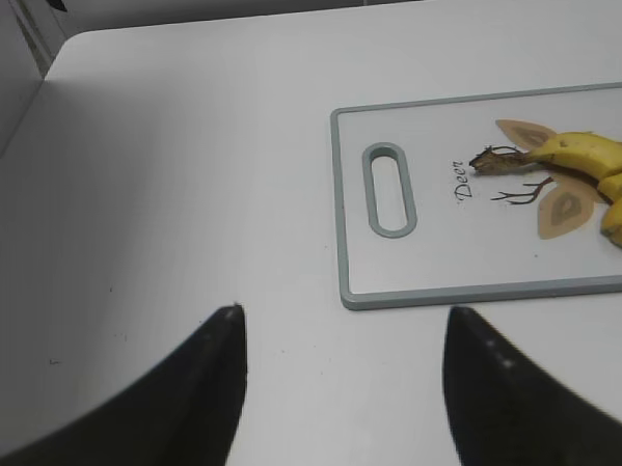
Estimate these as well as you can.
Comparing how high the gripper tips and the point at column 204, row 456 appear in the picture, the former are higher.
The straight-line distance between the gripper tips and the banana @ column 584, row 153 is 37.4 cm.
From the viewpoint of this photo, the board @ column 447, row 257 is 39.9 cm away.
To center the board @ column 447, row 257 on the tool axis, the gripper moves 8.4 cm right and 10.3 cm down.
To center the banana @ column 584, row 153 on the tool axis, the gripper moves 20.2 cm right and 3.2 cm down.
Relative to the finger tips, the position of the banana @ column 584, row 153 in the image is higher.
